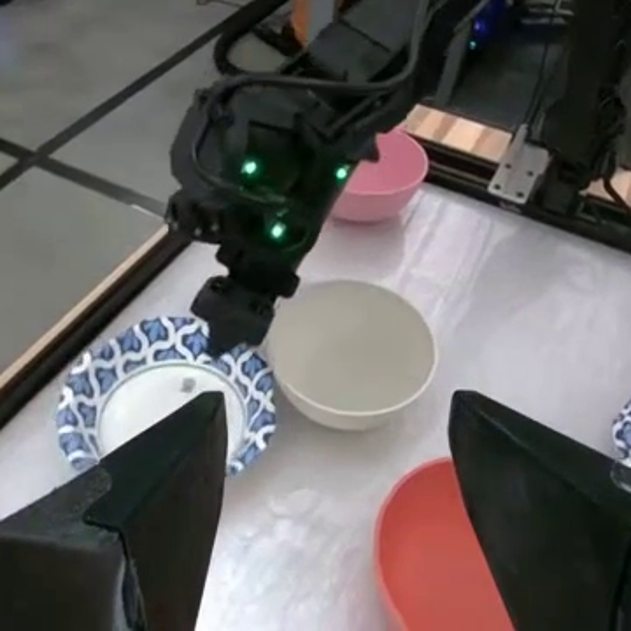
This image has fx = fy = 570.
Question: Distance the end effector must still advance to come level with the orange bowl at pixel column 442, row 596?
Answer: 23.4 centimetres

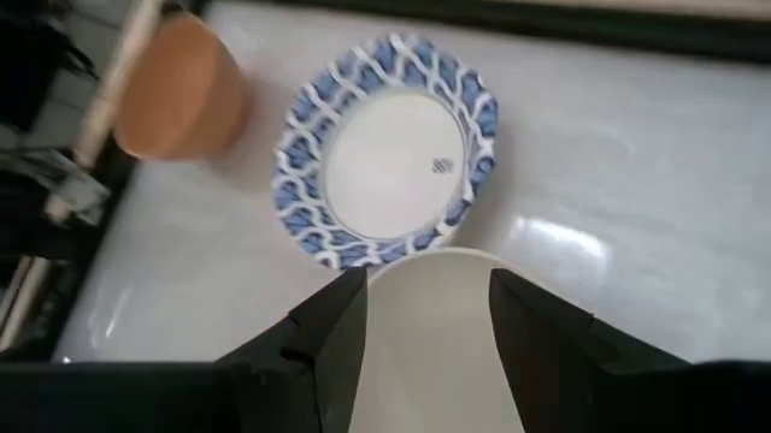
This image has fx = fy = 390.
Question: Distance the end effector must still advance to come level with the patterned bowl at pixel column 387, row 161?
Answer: 24.0 centimetres

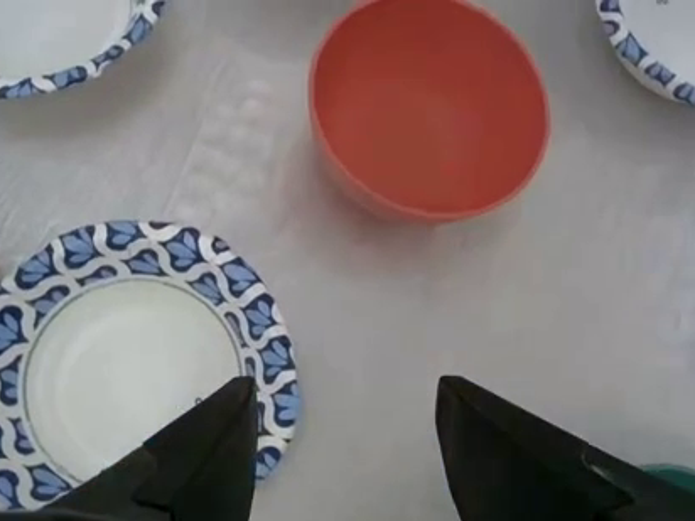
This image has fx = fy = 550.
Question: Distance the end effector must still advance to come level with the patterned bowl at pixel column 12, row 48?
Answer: 31.9 centimetres

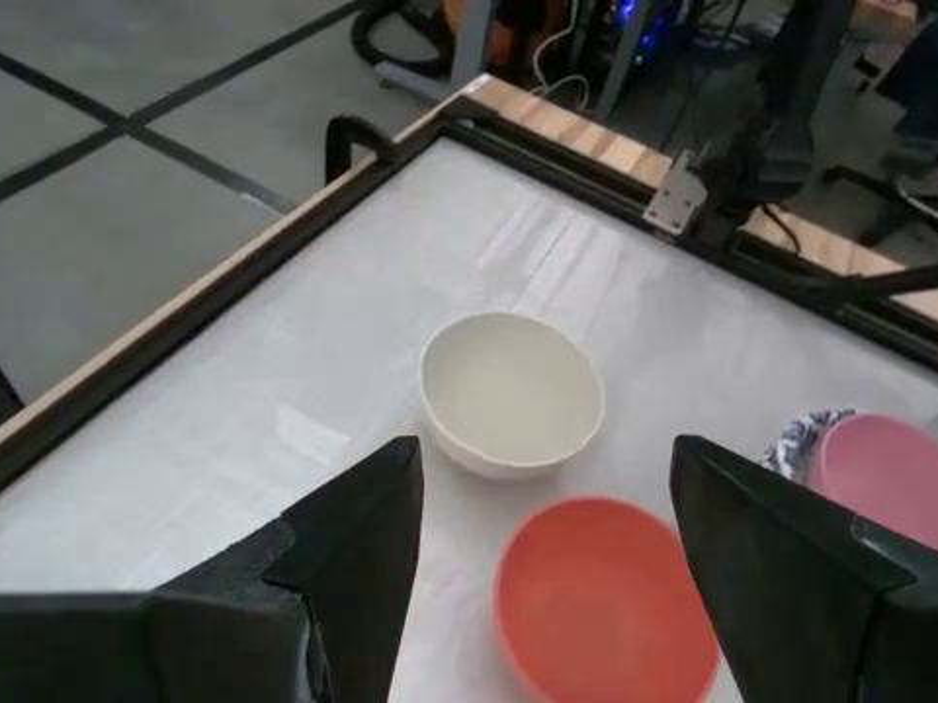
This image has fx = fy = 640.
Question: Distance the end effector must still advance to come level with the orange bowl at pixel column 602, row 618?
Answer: 27.2 centimetres

